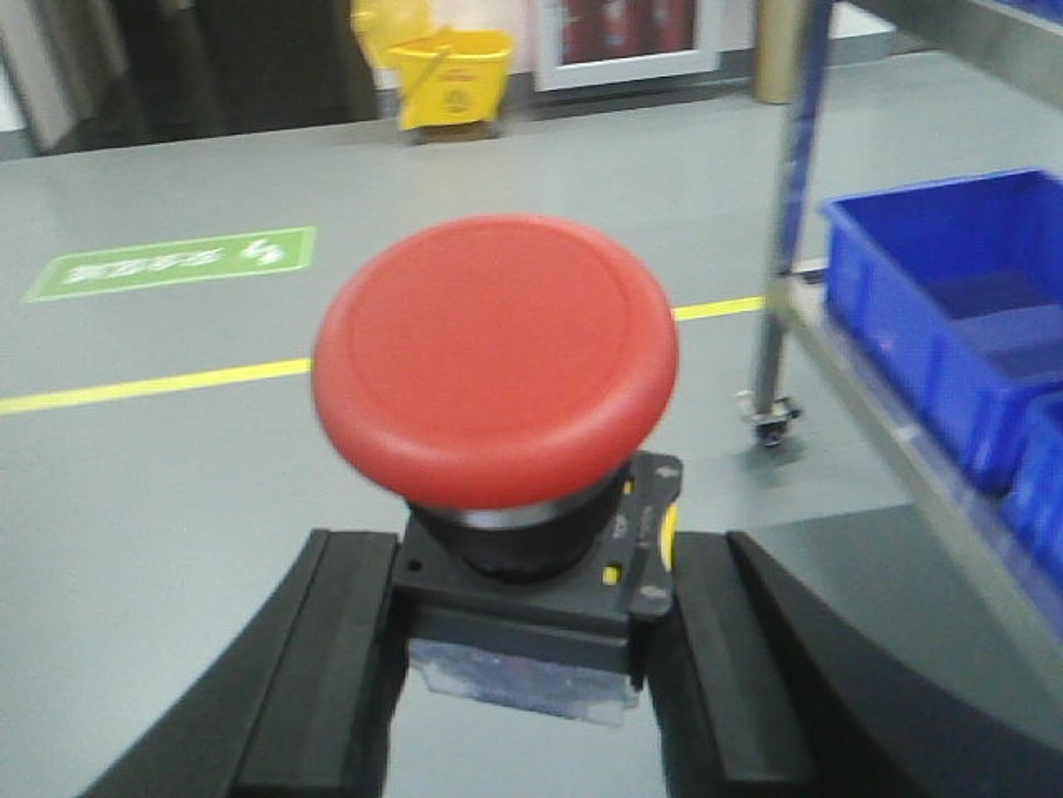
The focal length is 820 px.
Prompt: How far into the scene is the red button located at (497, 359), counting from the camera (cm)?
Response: approx. 9.7 centimeters

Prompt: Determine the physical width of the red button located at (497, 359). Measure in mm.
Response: approx. 43 millimeters

